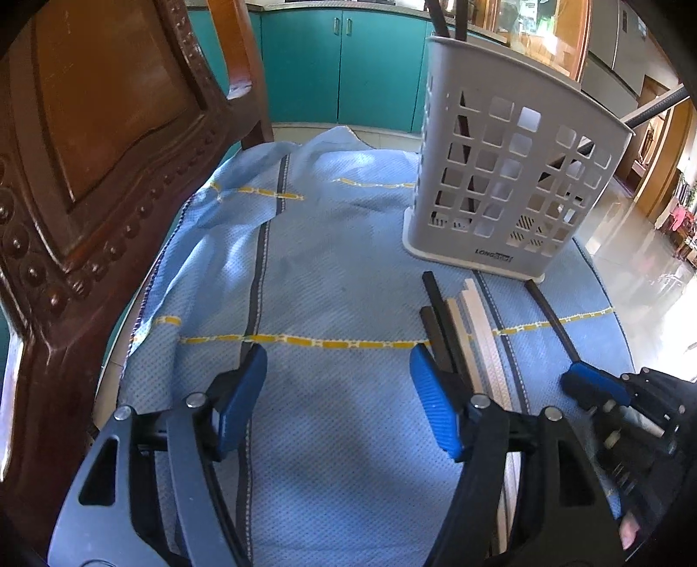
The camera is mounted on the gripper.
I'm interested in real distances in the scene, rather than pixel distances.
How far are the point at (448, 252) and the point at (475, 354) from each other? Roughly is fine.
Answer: 78 mm.
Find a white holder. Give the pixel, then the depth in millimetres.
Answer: (510, 175), 125 mm
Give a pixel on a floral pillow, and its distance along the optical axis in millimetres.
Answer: I don't see a floral pillow.
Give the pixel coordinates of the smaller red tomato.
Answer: I can't tell, because I don't see any smaller red tomato.
